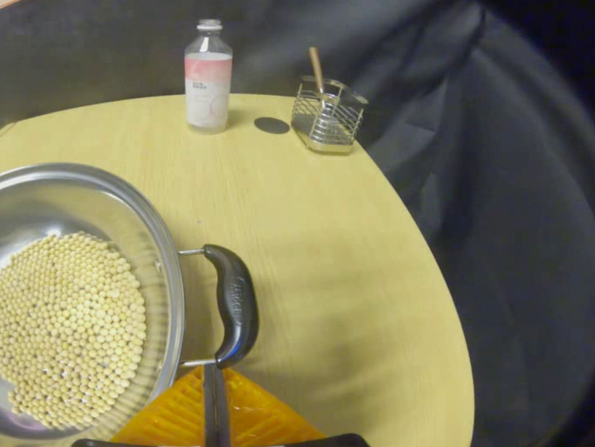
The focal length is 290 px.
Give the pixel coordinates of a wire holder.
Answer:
(329, 111)

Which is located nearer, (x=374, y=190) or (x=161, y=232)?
(x=161, y=232)

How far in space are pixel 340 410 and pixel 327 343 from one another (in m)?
0.06

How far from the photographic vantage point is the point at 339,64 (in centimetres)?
45.9

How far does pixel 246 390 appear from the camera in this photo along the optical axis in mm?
101

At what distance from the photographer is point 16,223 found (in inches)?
6.31

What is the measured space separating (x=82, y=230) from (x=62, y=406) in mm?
173

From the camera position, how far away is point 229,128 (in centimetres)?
39.7

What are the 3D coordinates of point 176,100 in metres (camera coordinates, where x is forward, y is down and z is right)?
(0.442, -0.269, -0.201)

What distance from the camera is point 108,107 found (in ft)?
1.28

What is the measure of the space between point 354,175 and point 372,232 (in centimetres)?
11.3

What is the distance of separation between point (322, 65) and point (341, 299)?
1.525 feet

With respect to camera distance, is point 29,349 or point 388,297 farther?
point 388,297

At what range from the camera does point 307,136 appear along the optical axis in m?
0.38

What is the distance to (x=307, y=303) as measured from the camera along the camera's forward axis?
0.756ft

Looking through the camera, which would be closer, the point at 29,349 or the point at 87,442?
the point at 87,442

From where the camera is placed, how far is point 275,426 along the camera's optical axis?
7.5cm

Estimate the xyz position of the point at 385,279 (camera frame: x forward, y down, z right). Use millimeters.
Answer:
(274, 60, 93)

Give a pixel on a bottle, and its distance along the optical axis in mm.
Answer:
(208, 76), 296 mm
